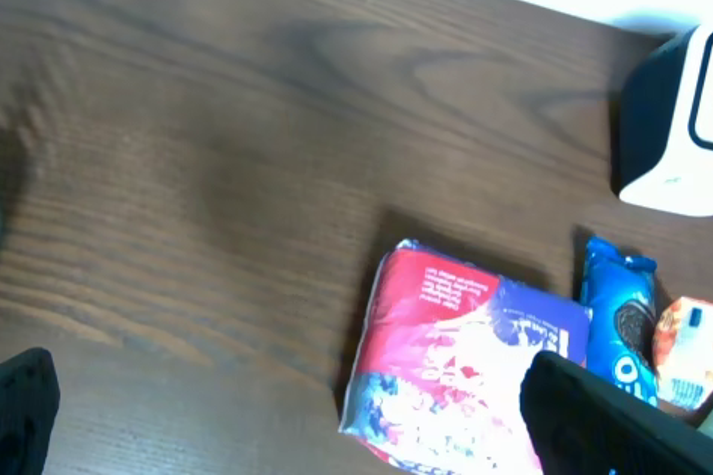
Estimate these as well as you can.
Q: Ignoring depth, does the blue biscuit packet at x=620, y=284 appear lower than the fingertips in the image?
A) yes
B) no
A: B)
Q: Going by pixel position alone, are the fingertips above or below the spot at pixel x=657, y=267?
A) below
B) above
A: A)
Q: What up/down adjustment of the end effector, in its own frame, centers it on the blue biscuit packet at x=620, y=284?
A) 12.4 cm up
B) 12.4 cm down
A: B)
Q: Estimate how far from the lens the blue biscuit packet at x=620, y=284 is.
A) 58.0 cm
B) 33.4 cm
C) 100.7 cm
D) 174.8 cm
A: B)
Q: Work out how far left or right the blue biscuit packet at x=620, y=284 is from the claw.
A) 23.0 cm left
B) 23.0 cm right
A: B)
